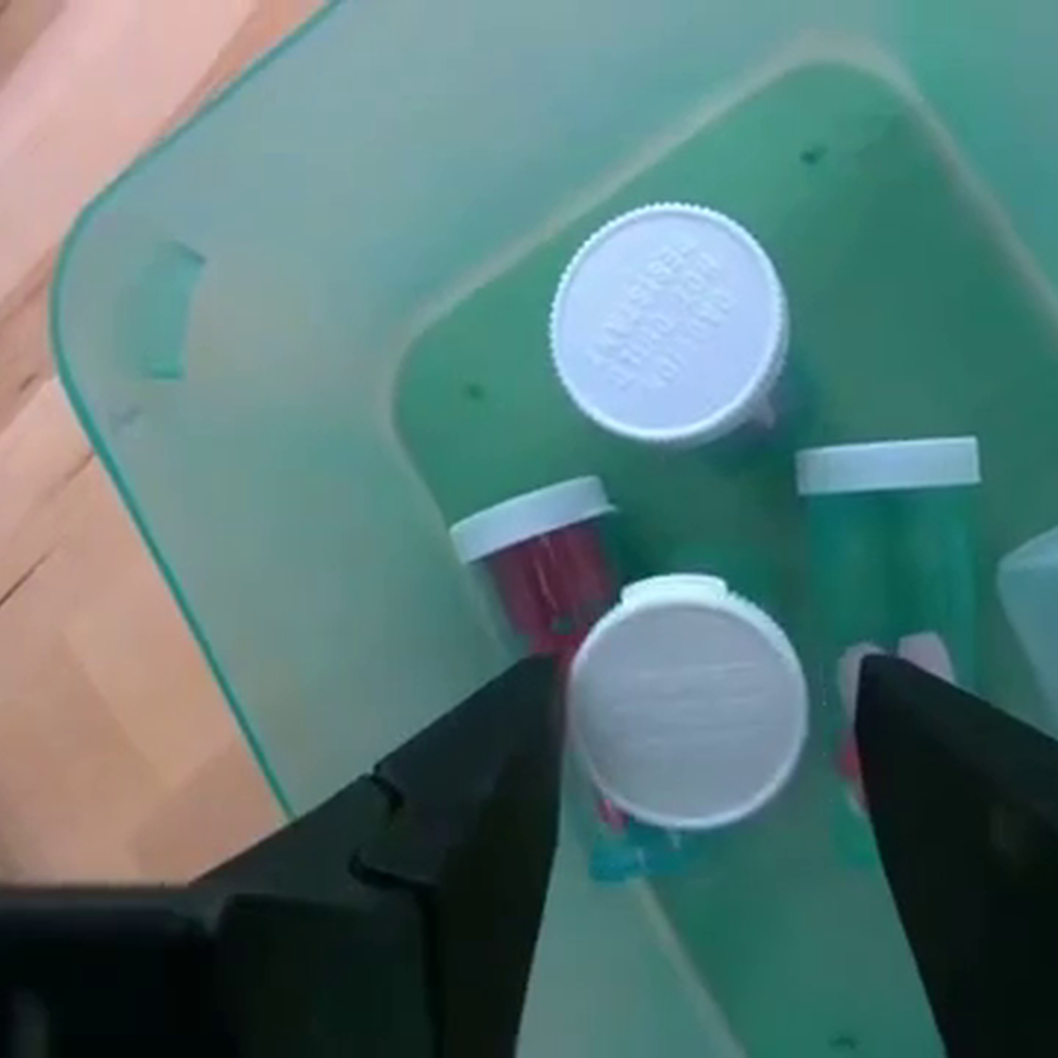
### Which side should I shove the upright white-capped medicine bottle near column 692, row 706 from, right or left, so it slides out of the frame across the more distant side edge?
right

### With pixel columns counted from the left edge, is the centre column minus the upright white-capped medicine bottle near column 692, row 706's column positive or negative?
negative

